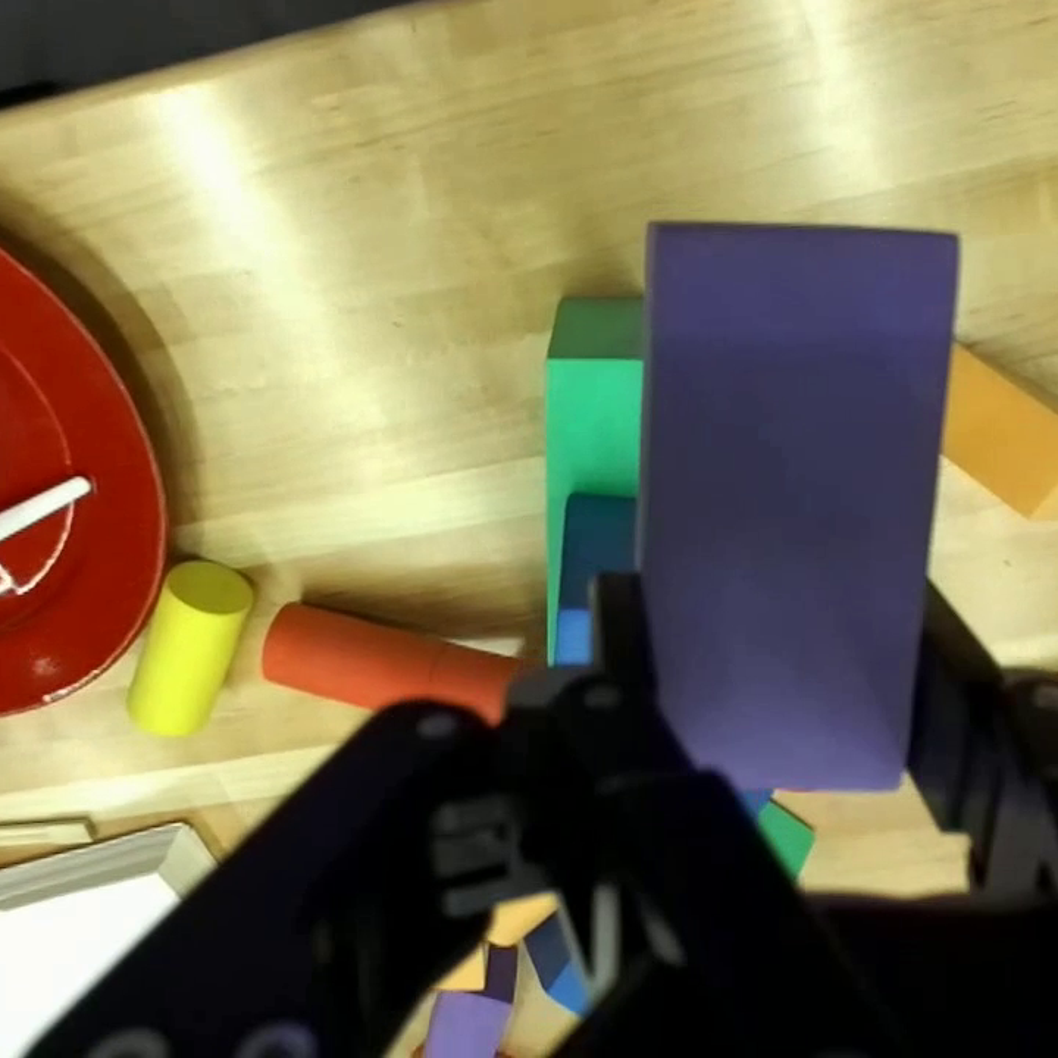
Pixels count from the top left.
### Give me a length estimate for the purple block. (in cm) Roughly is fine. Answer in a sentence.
I'd put the purple block at 7 centimeters.

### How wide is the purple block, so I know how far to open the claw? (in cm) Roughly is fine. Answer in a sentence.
My estimate is 4 centimeters.

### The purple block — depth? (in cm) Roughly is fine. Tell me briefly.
14 centimeters, roughly.

